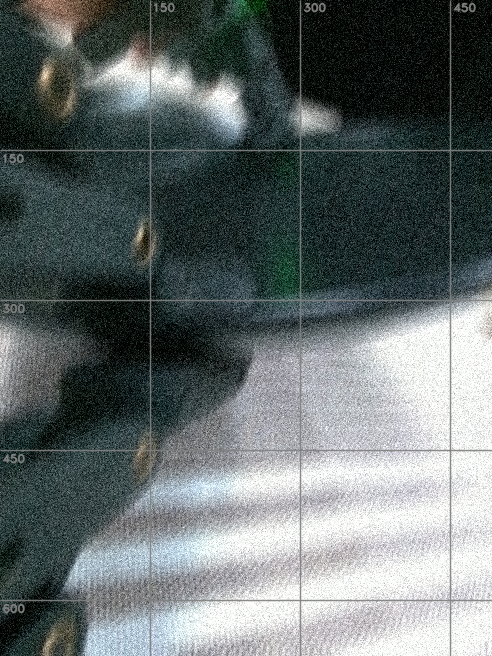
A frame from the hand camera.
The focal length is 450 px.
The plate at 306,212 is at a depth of 193 millimeters.
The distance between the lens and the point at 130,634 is 149 millimeters.
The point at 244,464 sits 206 millimeters from the camera.
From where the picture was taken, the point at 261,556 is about 180 millimeters away.
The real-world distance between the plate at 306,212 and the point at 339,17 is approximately 1414 millimeters.
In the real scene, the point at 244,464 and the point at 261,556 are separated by 38 millimeters, point to point.
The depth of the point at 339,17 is 1262 millimeters.
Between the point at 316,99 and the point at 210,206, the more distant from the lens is the point at 316,99.
